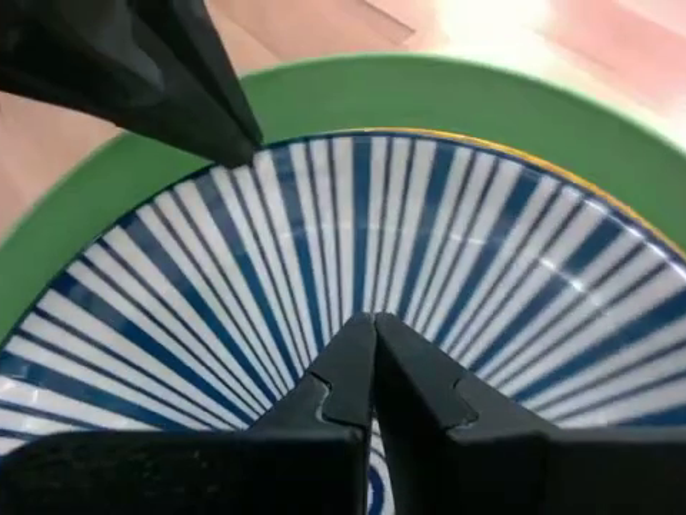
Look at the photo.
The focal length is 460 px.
[request] Guess how far the spot at x=360, y=261 is from the lens. Give it in millimetres.
[reply] 153 millimetres
[request] Quick one: depth of the spot at x=480, y=305? Give it in millimetres.
[reply] 147 millimetres
[request] quick q: the spot at x=183, y=422 under 80 millimetres from the cam?
[reply] No
[request] i need the depth for the spot at x=162, y=409
Give it in millimetres.
[reply] 140 millimetres
[request] How far off is the spot at x=452, y=302 from whoever took this picture? Give it in millimetres.
[reply] 148 millimetres
[request] Estimate depth: the spot at x=157, y=312. Give it in millimetres.
[reply] 147 millimetres
[request] Range to the spot at x=79, y=358? Give it in millimetres.
[reply] 142 millimetres
